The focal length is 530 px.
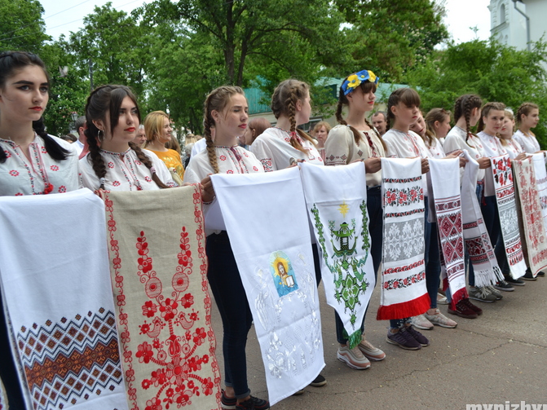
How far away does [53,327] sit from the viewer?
232cm

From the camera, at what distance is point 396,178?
3.90 metres

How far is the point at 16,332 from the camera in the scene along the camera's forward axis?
219 centimetres

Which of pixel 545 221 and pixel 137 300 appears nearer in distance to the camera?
pixel 137 300

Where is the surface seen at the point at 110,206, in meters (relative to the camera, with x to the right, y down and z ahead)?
(-0.76, 0.01, 2.47)

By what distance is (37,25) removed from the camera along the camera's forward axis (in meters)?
31.2

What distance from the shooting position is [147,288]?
2544 millimetres

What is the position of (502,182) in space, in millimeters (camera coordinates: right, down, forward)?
(2365, -236, 5371)

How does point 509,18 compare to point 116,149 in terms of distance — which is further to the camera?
point 509,18

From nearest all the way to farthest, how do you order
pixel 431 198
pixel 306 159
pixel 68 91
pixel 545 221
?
pixel 306 159
pixel 431 198
pixel 545 221
pixel 68 91

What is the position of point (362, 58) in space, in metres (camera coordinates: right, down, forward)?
(5.06, -8.35, 29.81)

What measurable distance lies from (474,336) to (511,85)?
1230 cm

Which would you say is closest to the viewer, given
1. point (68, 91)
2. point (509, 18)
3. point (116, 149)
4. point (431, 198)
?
point (116, 149)

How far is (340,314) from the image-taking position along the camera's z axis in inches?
139

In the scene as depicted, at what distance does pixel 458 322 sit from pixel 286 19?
63.4 feet

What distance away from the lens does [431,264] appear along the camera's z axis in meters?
4.56

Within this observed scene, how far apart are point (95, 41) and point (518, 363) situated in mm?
37452

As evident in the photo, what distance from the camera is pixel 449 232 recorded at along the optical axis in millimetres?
4507

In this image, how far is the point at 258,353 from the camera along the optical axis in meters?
4.37

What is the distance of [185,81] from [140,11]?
6.77 meters

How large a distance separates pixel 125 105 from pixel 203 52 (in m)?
21.5

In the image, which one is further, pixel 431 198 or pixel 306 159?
pixel 431 198

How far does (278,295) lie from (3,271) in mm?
1442
